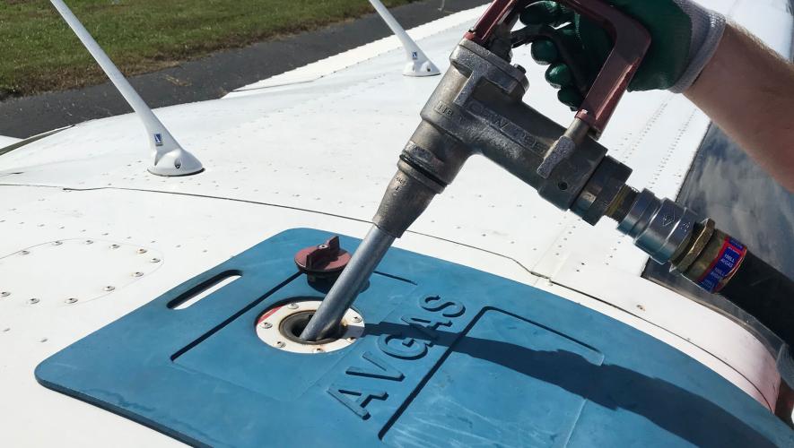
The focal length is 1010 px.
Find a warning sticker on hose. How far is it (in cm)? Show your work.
Position in the image: (723, 265)
Endpoints: (705, 289), (739, 243)
Size in pixels = √((739 − 705)² + (289 − 243)²) = 57 px
True size ≈ 5.4 cm
Distance = focal length × true size / size in pixels = 1010 × 5.4 / 57 = 95.7 cm
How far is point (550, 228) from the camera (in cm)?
143.5
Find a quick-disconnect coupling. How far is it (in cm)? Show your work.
Position in the image: (658, 226)
Endpoints: (629, 209), (687, 243)
Size in pixels = √((687 − 629)² + (243 − 209)²) = 67 px
True size ≈ 6.4 cm
Distance = focal length × true size / size in pixels = 1010 × 6.4 / 67 = 96.5 cm
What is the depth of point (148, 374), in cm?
98.9
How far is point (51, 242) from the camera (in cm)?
131.0
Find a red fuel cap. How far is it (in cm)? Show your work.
Position in the image: (322, 259)
Endpoints: (297, 265), (349, 254)
Size in pixels = √((349 − 297)² + (265 − 254)²) = 53 px
True size ≈ 6.0 cm
Distance = focal length × true size / size in pixels = 1010 × 6.0 / 53 = 114.3 cm
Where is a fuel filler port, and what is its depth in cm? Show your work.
Position in the image: (294, 323)
Endpoints: (257, 325), (363, 331)
Size in pixels = √((363 − 257)² + (331 − 325)²) = 106 px
True size ≈ 11.4 cm
Distance = focal length × true size / size in pixels = 1010 × 11.4 / 106 = 108.6 cm
